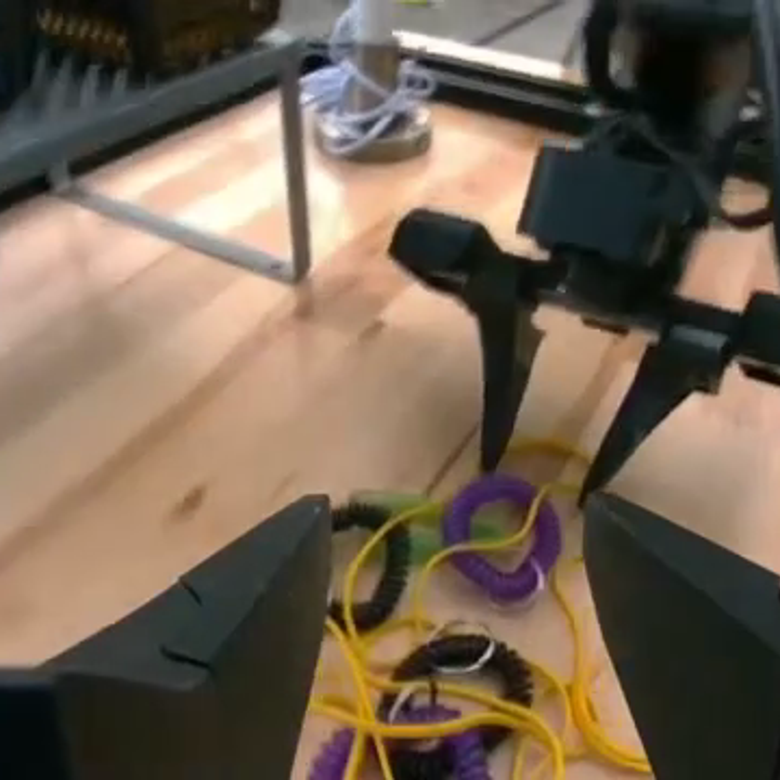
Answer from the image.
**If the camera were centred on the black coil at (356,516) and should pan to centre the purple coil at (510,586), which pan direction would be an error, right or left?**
left

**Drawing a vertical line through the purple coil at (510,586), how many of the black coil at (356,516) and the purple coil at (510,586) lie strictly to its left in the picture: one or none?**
one

